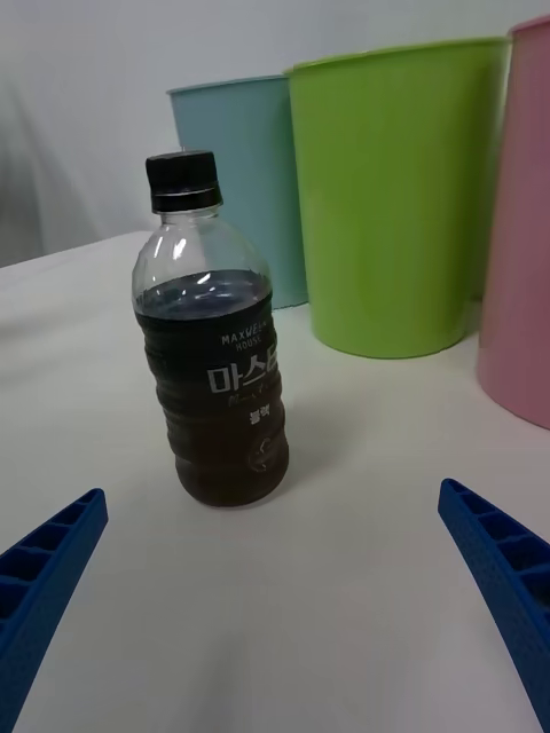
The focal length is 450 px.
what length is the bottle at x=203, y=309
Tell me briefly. It comes to about 179mm.
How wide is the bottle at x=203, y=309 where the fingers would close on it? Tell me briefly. Looks like 60mm.
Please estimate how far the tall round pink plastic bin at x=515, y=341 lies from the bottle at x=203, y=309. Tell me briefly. Roughly 207mm in a straight line.
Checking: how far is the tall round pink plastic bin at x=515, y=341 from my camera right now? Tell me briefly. I'd estimate 286mm.
